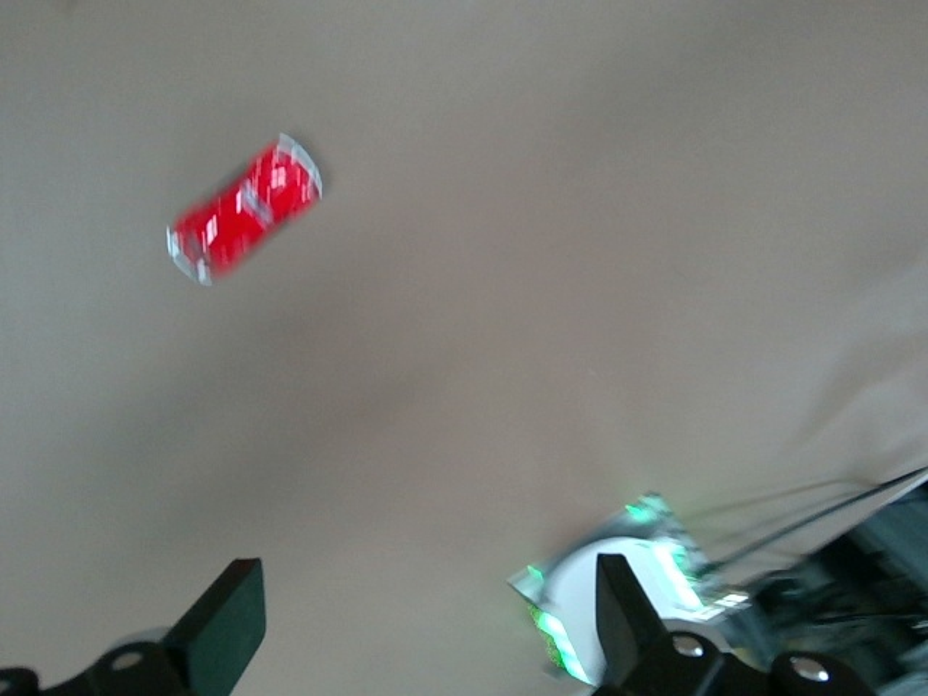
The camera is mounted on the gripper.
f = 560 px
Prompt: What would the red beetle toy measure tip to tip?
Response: around 12.7 cm

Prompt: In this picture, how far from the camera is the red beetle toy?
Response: around 40.1 cm

